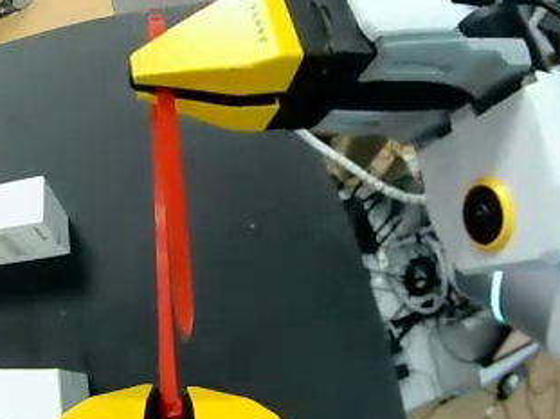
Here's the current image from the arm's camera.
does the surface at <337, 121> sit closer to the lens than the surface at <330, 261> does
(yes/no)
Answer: Yes.
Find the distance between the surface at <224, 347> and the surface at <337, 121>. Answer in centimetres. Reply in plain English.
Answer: About 37.3 cm, straight-line.
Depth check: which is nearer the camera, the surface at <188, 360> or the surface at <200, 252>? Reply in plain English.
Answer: The surface at <188, 360> is closest.
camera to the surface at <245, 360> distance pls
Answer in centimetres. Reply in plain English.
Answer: Around 44.4 cm.
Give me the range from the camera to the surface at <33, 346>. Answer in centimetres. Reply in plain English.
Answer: 38.3 cm from the camera.
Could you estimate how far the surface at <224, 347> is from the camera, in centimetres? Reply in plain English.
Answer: I'd estimate 44.6 cm.
